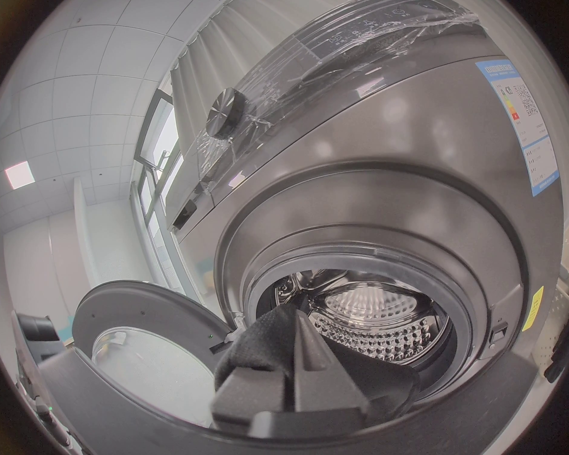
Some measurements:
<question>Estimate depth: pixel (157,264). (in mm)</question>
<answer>Roughly 2705 mm.</answer>
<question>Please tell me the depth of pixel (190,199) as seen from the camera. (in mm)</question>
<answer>Roughly 213 mm.</answer>
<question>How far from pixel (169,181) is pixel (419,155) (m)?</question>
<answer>Roughly 2.511 m.</answer>
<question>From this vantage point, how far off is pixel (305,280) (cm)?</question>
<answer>Roughly 51.8 cm.</answer>
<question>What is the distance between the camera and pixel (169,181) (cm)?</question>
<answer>Roughly 183.3 cm.</answer>
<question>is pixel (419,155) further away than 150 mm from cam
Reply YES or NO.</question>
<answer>NO.</answer>
